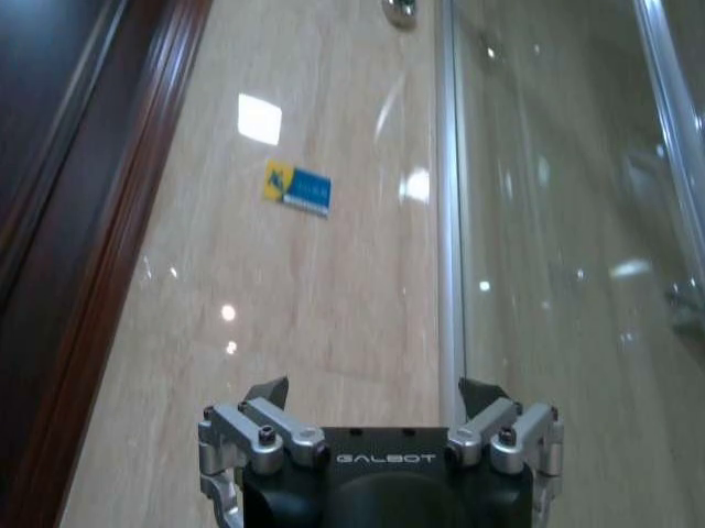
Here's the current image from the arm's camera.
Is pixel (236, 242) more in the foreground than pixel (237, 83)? yes
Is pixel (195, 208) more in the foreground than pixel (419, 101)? yes
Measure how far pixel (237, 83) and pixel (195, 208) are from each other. 21.9 cm
